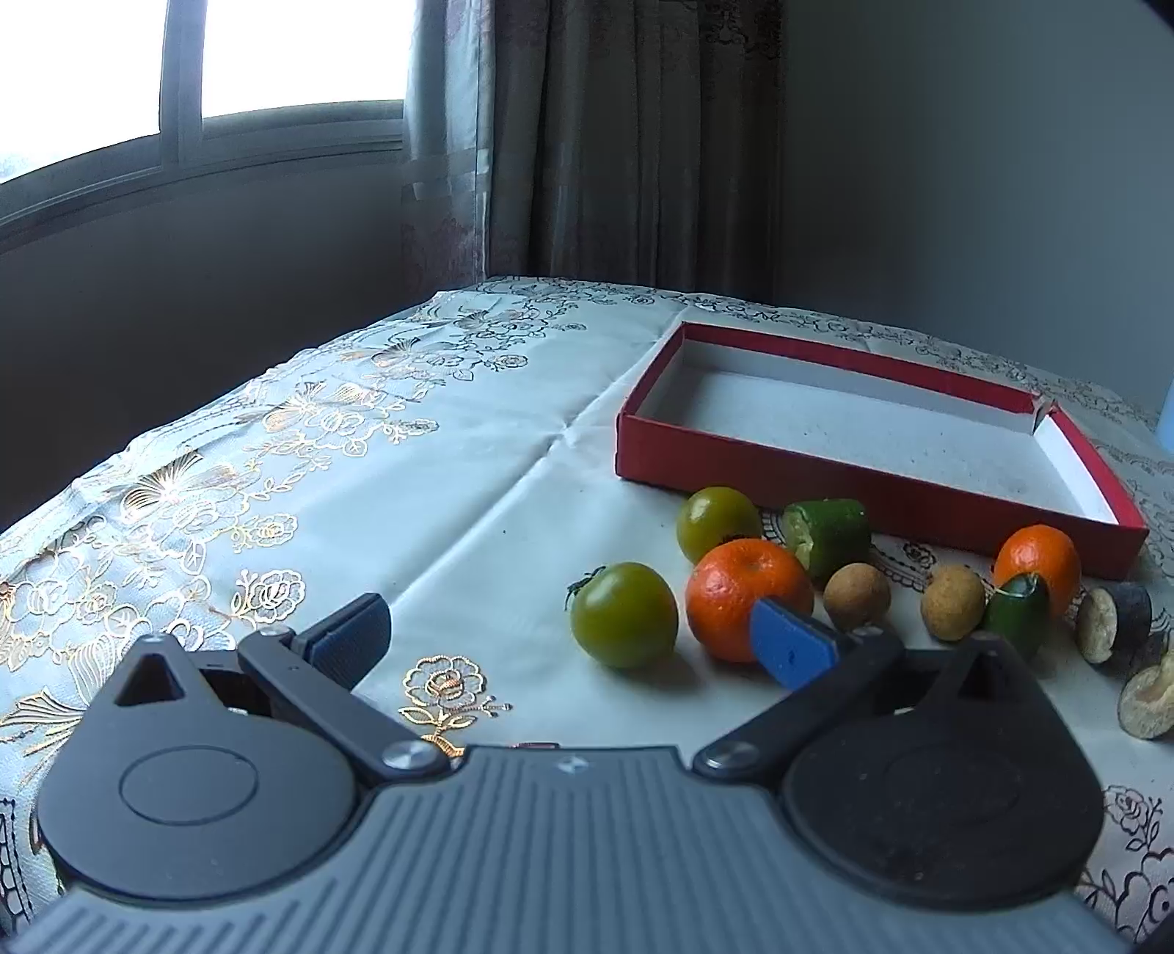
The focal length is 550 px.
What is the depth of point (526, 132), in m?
0.685
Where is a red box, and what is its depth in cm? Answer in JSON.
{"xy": [947, 459], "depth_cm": 29.4}
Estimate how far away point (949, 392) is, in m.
0.346
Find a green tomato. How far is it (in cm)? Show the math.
Pixel: (621, 610)
Edge pixels: (570, 626), (676, 605)
Apparent span = √((676 − 570)² + (626 − 605)²) = 108 px
Actual span ≈ 3.4 cm
Distance = focal length × actual span ÷ apparent span = 550 × 3.4 ÷ 108 = 17.3 cm
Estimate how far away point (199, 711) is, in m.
0.060
